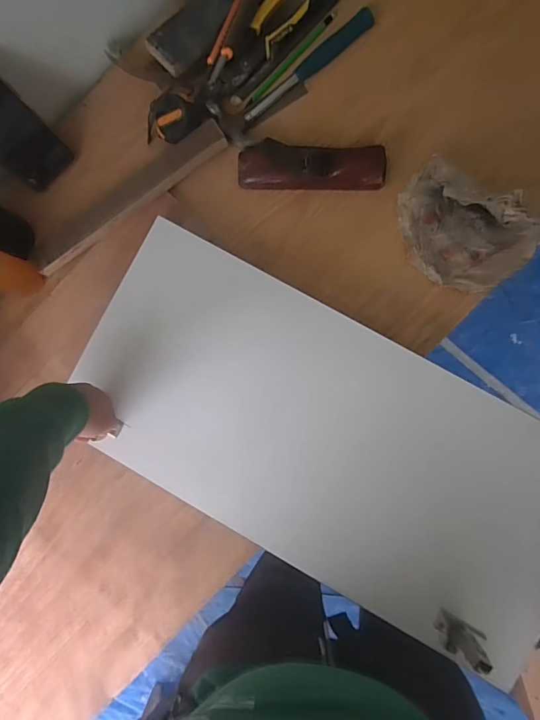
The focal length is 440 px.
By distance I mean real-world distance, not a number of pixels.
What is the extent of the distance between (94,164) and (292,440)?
0.47 m

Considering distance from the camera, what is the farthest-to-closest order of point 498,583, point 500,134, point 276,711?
1. point 500,134
2. point 498,583
3. point 276,711

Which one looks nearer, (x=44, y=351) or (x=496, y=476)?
(x=496, y=476)

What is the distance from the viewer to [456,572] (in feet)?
1.80

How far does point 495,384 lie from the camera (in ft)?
3.88

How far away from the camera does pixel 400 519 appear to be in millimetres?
561

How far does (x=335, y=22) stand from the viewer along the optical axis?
60.5 cm

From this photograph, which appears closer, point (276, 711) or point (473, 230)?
point (276, 711)

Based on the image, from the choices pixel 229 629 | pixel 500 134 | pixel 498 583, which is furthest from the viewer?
pixel 229 629

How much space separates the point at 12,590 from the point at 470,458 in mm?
645

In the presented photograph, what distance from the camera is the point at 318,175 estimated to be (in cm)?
57.9

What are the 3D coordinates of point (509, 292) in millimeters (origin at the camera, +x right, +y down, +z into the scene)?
(644, -182, 1177)

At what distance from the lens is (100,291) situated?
2.033 feet

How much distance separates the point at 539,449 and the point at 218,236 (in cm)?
49.0

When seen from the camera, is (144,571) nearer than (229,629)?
Yes

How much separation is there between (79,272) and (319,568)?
0.52m

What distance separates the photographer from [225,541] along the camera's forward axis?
59.5 cm

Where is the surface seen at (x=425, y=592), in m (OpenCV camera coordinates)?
(0.196, 0.292, 0.549)

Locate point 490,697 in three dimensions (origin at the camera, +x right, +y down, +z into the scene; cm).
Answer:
(58.5, 89.5, 115.9)

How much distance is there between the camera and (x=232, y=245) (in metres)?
0.61

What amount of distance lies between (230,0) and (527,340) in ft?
3.45

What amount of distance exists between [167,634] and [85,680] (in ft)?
0.45

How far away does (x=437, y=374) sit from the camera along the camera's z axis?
0.55 meters
